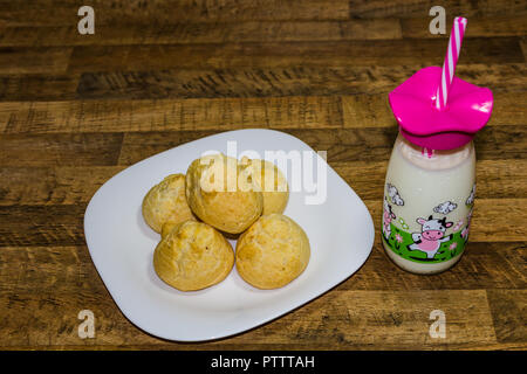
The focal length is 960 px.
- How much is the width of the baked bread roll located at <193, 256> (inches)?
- ~2.3 inches
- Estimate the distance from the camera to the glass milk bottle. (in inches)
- ~26.1 inches
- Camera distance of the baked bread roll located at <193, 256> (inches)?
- ~27.4 inches
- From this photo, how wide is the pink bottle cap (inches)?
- ~2.6 inches
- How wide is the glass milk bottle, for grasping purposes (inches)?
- ~2.3 inches
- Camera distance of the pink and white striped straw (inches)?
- ~24.5 inches
